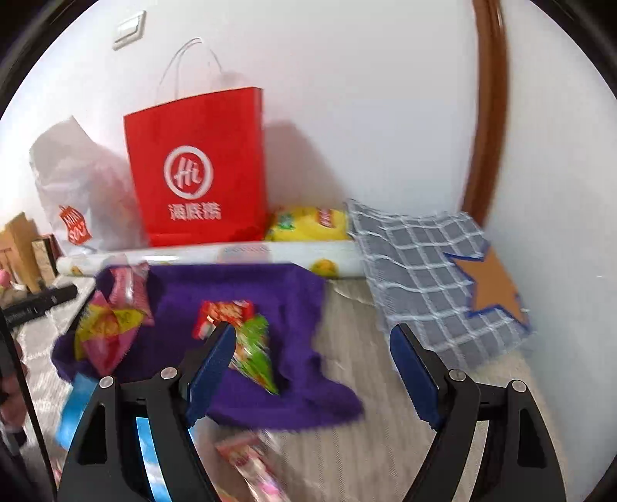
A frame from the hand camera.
farther from lens, the green packet seen at <255, 348> or the yellow chip bag seen at <309, 224> = The yellow chip bag.
farther from lens, the grey checked cushion seen at <424, 270> or pixel <155, 312> = The grey checked cushion seen at <424, 270>.
farther from lens, pixel <238, 90> or pixel <256, 64> = Pixel <256, 64>.
farther from lens, pixel <145, 287> or pixel <356, 78> = Pixel <356, 78>.
range pixel <155, 312> to the grey checked cushion seen at <424, 270> = 39.1 centimeters.
